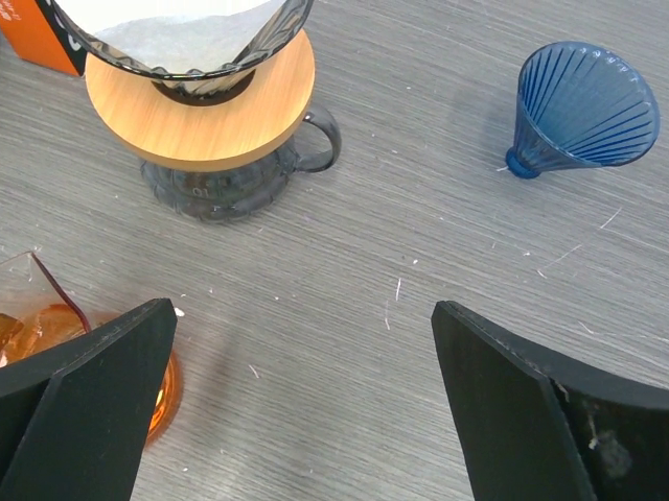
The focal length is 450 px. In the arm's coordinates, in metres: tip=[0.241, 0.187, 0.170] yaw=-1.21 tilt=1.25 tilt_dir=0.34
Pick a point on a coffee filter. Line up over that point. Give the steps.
Coffee filter: at (164, 26)
Where the gripper would land: (288, 370)
Error right in the image: about -0.050 m
Error up in the image: about 0.095 m
Image right, in the arm's axes = (cos(yaw), sin(yaw)) = (cos(-1.21), sin(-1.21)) = (0.353, -0.936)
Image up, in the arm's axes = (-sin(yaw), cos(yaw)) = (0.936, 0.353)
Move = error right * image right + error up * image up = -0.050 * (0.353, -0.936) + 0.095 * (0.936, 0.353) = (0.071, 0.080) m
Goal = tip + move = (0.241, 0.187) + (0.071, 0.080) = (0.312, 0.267) m
Length of the move = sqrt(0.071^2 + 0.080^2) = 0.107 m
Already lined up (within 0.02 m)? 0.107 >= 0.02, so no
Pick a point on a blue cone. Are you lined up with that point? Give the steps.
Blue cone: at (582, 110)
Where the gripper would land: (288, 370)
Error right in the image: about 0.209 m
Error up in the image: about 0.180 m
Image right, in the arm's axes = (cos(yaw), sin(yaw)) = (cos(-1.21), sin(-1.21)) = (0.353, -0.936)
Image up, in the arm's axes = (-sin(yaw), cos(yaw)) = (0.936, 0.353)
Move = error right * image right + error up * image up = 0.209 * (0.353, -0.936) + 0.180 * (0.936, 0.353) = (0.242, -0.132) m
Goal = tip + move = (0.241, 0.187) + (0.242, -0.132) = (0.483, 0.055) m
Length of the move = sqrt(0.242^2 + (-0.132)^2) = 0.276 m
Lined up (within 0.02 m)? 0.276 >= 0.02, so no
